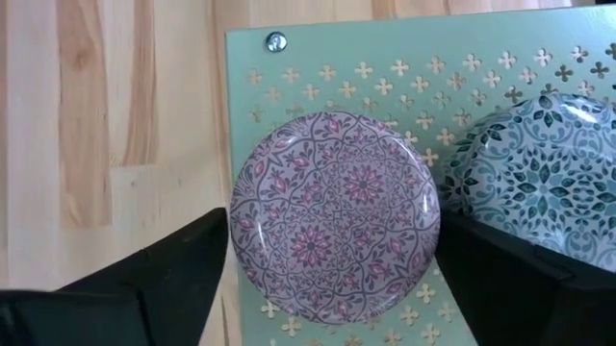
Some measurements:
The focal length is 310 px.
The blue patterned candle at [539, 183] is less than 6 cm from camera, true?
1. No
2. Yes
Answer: 1
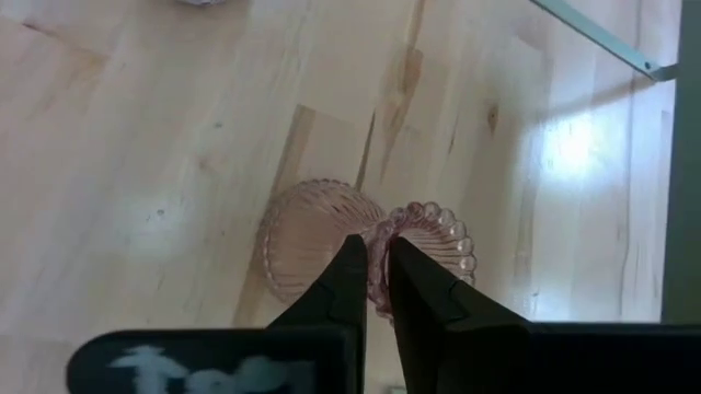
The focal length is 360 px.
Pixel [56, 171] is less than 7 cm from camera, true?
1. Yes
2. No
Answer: 2
